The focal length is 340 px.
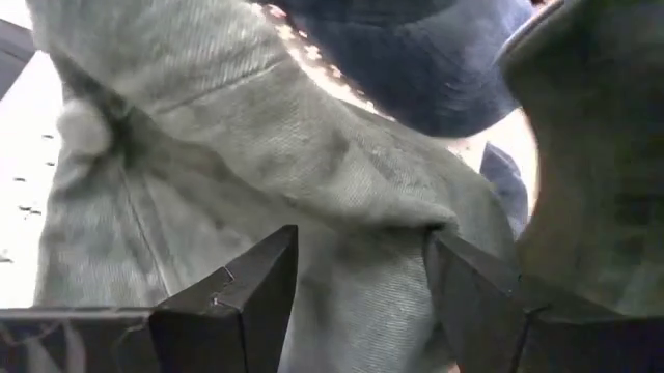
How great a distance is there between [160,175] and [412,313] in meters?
0.102

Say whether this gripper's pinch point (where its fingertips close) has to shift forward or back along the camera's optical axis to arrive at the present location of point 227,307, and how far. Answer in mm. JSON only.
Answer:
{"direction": "back", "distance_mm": 51}

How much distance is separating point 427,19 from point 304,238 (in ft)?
0.368

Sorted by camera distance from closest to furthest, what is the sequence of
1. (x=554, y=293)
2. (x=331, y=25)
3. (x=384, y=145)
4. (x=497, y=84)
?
(x=554, y=293), (x=384, y=145), (x=331, y=25), (x=497, y=84)

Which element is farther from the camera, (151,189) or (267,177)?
(151,189)

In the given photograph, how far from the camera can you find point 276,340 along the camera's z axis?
75mm

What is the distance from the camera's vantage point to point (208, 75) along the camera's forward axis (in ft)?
0.288

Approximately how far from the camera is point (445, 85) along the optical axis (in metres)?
0.172

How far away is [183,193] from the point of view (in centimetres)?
12.5

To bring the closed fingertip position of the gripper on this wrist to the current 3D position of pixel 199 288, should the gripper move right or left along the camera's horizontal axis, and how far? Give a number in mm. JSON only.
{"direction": "left", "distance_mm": 37}

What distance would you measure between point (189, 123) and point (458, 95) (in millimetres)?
138

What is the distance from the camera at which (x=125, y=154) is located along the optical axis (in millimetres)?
125

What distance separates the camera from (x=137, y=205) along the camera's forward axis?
12.7cm

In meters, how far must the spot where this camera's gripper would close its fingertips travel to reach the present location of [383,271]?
0.010

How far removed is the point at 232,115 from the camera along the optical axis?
0.302ft

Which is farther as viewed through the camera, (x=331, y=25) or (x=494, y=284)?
(x=331, y=25)

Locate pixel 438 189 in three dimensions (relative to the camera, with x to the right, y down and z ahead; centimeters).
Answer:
(3.6, 0.0, 11.7)

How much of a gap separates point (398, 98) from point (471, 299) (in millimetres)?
118

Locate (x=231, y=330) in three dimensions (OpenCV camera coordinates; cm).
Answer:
(-1.6, 2.1, 5.1)

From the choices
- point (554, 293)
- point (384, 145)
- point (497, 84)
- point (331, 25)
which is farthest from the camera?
point (497, 84)

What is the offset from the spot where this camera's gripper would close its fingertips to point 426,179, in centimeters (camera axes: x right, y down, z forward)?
(2.2, -2.2, 0.6)

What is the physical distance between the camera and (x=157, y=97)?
0.306 feet

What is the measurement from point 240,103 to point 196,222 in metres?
0.057

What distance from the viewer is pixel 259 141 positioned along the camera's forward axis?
94 millimetres

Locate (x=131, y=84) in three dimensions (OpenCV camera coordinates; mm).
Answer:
(-57, -29, 93)

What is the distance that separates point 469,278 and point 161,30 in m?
0.098
